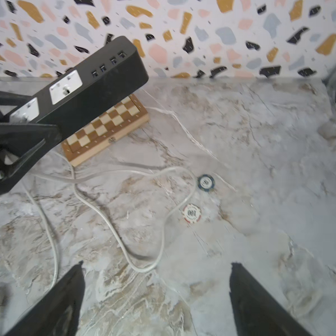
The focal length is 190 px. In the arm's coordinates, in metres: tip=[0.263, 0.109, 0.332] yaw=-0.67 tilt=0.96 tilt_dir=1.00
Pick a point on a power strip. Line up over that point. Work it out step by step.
Power strip: pixel (96, 79)
Where the gripper would land: (179, 274)
Error right in the picture: about -0.054 m
Error up in the picture: about 0.139 m
Picture right, in the arm's axes = (cos(yaw), sin(yaw)) = (cos(-0.67), sin(-0.67)) = (0.784, -0.621)
Picture up, in the arm's axes = (-sin(yaw), cos(yaw)) = (0.621, 0.784)
Move = error right * picture right + error up * picture up = -0.054 * (0.784, -0.621) + 0.139 * (0.621, 0.784) = (0.044, 0.143) m
Goal = tip + move = (0.263, 0.109) + (0.044, 0.143) = (0.307, 0.252) m
Length of the move = sqrt(0.044^2 + 0.143^2) = 0.150 m
Lined up to begin with (within 0.02 m)? 0.150 >= 0.02, so no
